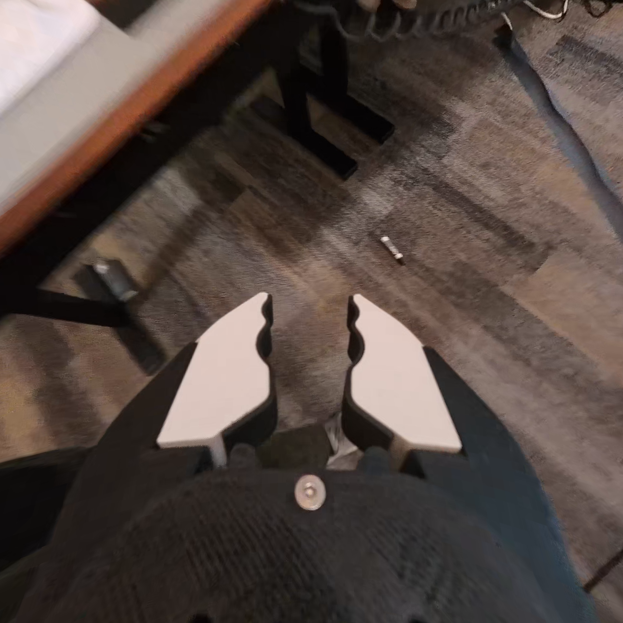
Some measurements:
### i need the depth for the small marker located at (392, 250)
92.8 cm

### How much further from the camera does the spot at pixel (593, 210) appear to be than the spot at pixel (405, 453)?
80.6 cm

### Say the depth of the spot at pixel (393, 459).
6.6 cm

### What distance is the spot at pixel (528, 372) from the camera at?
80.6 cm

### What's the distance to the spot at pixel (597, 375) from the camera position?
77.8 cm

